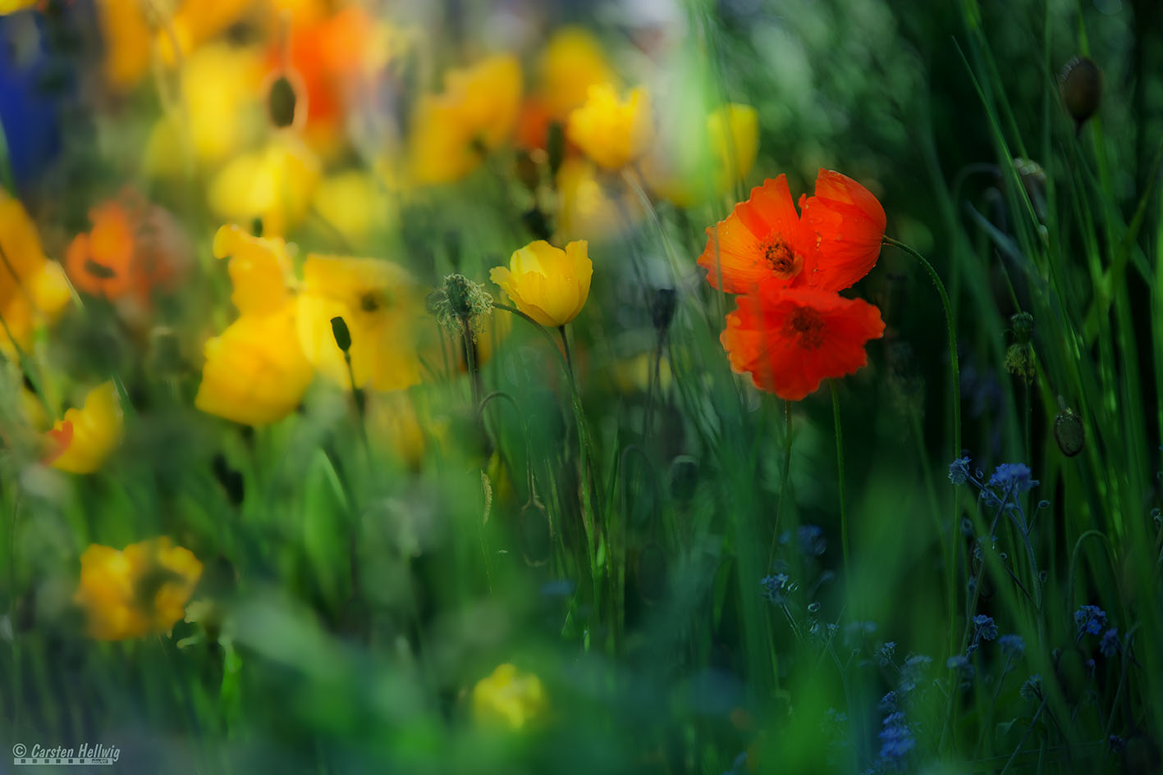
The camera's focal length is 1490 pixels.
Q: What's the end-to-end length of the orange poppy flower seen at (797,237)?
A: Roughly 6.3 centimetres.
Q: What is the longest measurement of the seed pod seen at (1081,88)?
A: Roughly 2.3 centimetres.
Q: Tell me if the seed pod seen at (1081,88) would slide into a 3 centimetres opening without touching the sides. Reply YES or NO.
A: YES.
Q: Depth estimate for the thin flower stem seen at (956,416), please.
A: Roughly 47.0 centimetres.
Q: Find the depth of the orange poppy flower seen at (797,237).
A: Roughly 49.6 centimetres.
